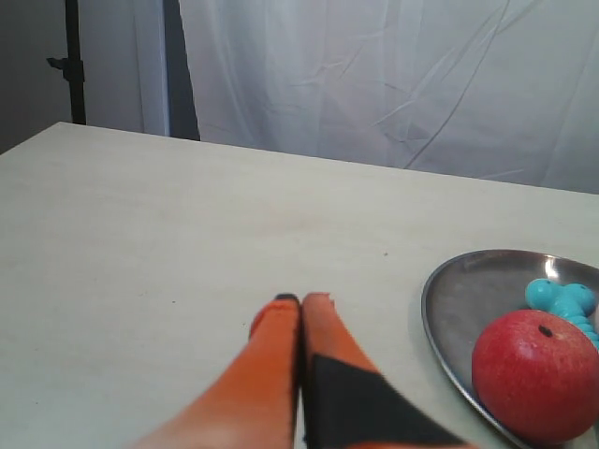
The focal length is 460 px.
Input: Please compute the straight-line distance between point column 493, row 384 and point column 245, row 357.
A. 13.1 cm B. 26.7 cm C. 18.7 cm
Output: B
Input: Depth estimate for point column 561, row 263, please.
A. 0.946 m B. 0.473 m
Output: B
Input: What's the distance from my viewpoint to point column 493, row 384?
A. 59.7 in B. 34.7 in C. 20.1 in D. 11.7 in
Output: D
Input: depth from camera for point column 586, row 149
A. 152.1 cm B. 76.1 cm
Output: B
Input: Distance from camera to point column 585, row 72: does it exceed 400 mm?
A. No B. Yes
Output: B
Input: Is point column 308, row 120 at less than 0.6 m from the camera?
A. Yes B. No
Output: B
